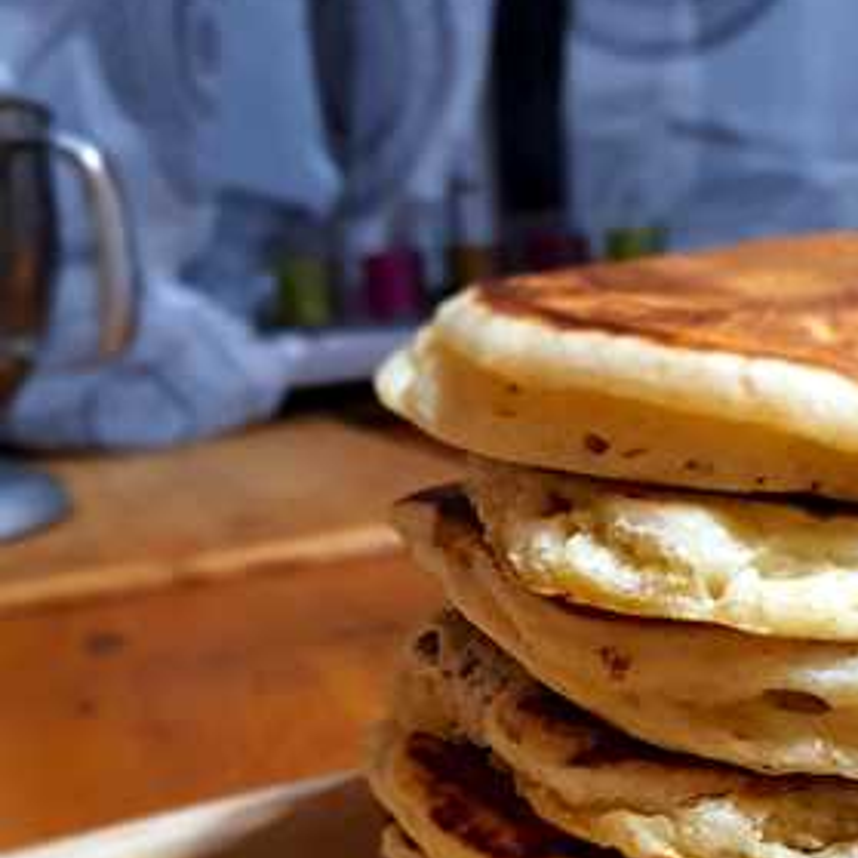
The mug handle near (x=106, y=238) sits 38.4in from the camera.
